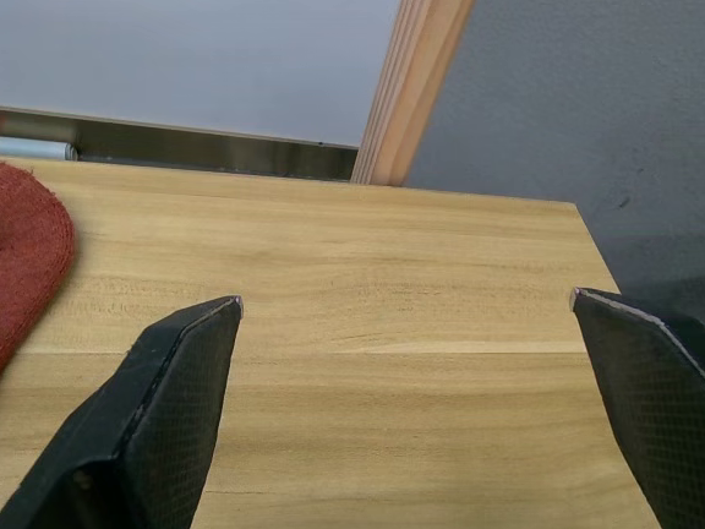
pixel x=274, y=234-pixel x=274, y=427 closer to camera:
pixel x=274, y=427
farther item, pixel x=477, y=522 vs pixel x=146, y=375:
pixel x=477, y=522
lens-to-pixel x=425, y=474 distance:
159mm
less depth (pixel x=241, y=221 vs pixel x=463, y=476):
pixel x=463, y=476
